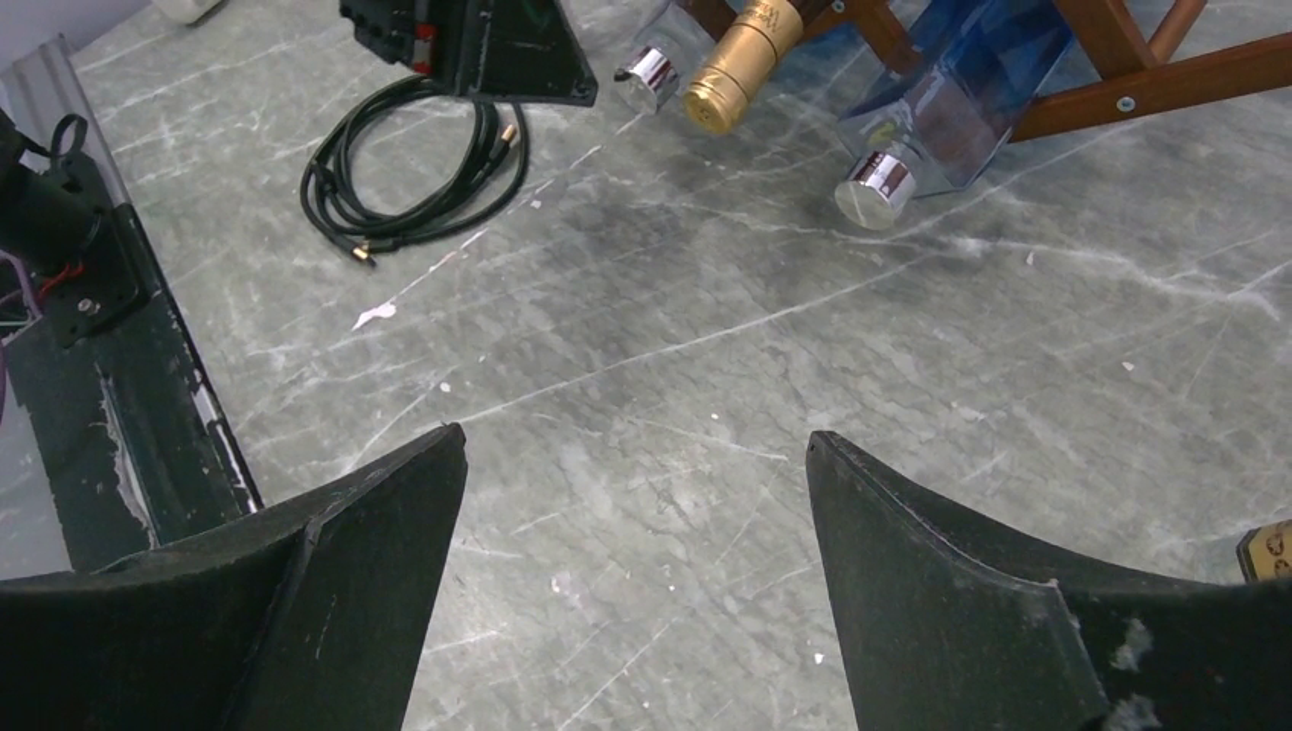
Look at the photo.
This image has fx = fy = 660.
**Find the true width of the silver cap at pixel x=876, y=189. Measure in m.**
roughly 0.031 metres

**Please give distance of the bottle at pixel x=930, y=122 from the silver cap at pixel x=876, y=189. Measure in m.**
Just about 0.042 metres.

